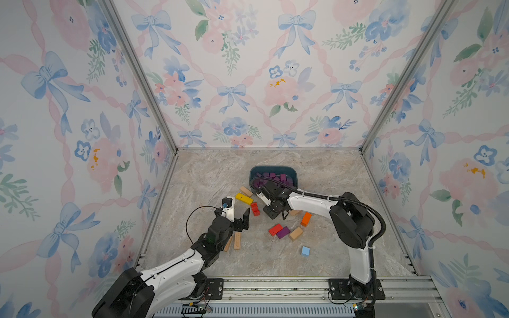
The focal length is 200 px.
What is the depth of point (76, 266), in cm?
58.9
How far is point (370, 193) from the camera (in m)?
1.040
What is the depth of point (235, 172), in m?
1.122
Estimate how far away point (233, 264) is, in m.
0.817
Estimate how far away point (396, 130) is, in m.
0.982
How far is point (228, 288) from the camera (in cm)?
77.3
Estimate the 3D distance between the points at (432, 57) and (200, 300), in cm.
129.1
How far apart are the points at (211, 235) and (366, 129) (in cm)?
103.7
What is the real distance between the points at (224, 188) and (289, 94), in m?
0.588
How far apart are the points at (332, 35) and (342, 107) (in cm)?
36.2
